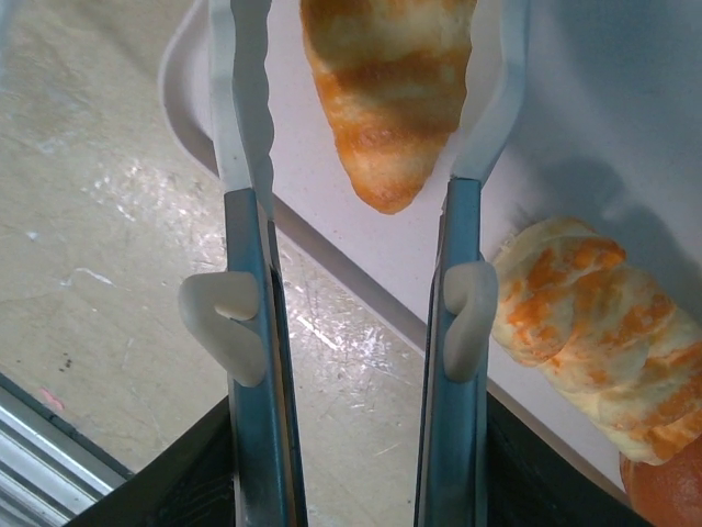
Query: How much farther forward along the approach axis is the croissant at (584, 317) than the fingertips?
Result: Approximately 63 mm.
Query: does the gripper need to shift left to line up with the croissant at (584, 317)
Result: Nope
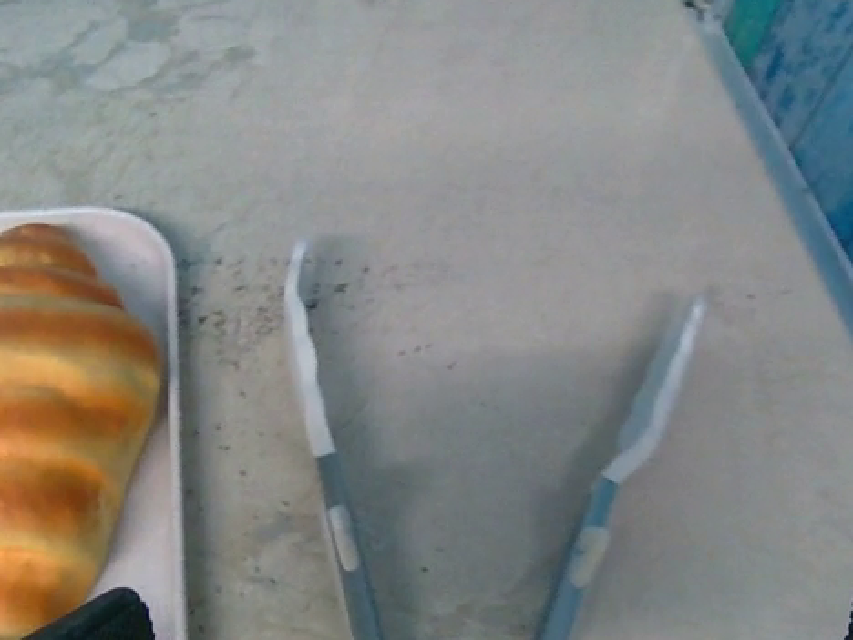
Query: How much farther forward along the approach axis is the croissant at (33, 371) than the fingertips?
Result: Approximately 111 mm.
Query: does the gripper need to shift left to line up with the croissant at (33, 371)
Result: Yep
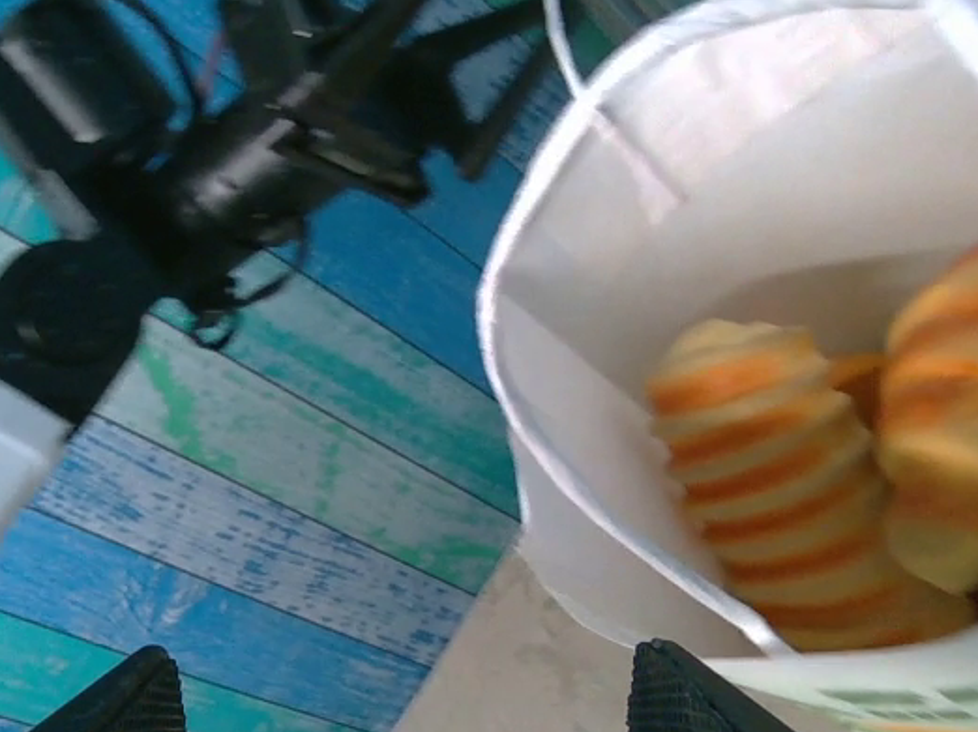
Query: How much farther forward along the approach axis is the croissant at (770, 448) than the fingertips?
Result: Approximately 138 mm.
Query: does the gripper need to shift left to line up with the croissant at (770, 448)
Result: Nope
